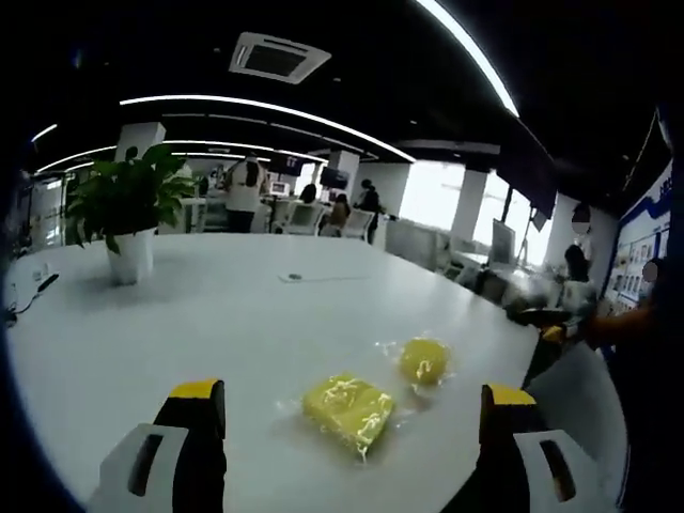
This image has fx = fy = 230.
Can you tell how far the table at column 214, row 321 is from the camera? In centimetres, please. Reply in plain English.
Measured from the camera, the table at column 214, row 321 is 33.7cm away.
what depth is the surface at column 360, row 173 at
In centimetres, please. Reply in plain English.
The surface at column 360, row 173 sits 585.2cm from the camera.
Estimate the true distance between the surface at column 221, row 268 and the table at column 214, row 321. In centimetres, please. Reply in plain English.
Between the surface at column 221, row 268 and the table at column 214, row 321, the distance is 25.1cm.
